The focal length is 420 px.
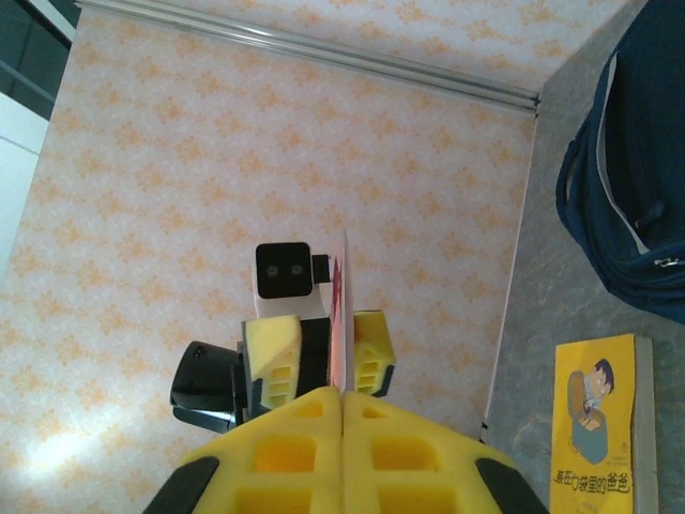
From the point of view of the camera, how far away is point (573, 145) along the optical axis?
51.7 centimetres

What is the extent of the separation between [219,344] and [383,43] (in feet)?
2.172

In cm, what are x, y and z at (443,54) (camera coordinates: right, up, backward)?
(18.6, 38.4, -80.1)

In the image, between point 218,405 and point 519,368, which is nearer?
point 218,405

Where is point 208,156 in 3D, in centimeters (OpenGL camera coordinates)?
(-27.7, 19.3, -83.2)

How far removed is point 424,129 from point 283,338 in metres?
0.736

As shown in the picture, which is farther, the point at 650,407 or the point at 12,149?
the point at 12,149

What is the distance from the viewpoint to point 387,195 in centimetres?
84.7

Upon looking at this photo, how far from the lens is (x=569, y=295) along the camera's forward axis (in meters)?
0.561

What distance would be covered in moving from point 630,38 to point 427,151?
0.463 meters

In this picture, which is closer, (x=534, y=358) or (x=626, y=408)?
(x=626, y=408)

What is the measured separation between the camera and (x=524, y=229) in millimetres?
737

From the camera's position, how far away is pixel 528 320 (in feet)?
2.163

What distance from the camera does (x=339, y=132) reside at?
0.853 meters

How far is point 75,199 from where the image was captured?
0.810 m

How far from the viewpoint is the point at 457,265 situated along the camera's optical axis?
0.842 m

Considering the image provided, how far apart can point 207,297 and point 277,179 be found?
269 mm

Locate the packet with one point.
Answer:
(340, 311)
